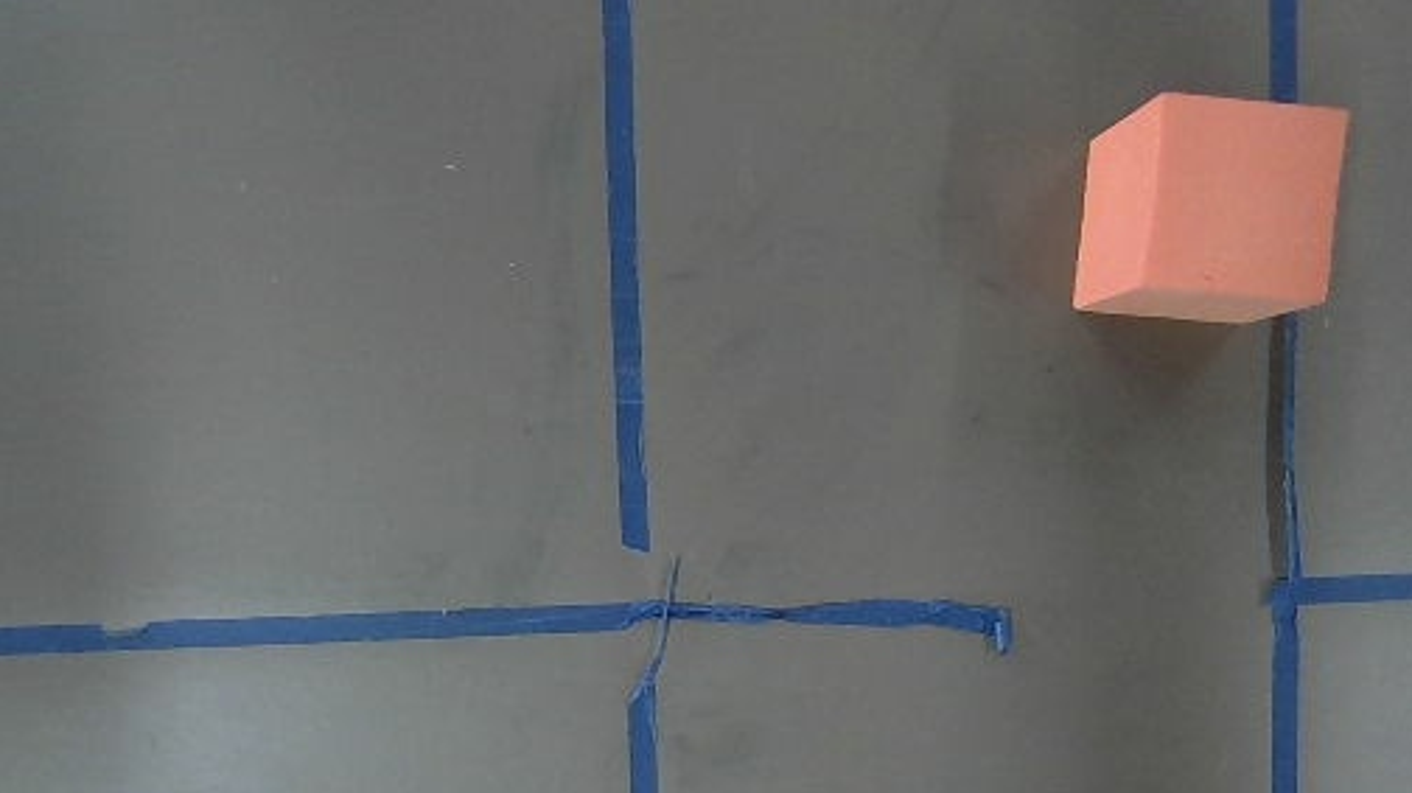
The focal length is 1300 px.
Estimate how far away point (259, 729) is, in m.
0.458
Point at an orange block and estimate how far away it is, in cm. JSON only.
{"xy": [1211, 194], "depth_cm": 39.6}
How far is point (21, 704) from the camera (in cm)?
45.4
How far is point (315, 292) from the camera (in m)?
0.447
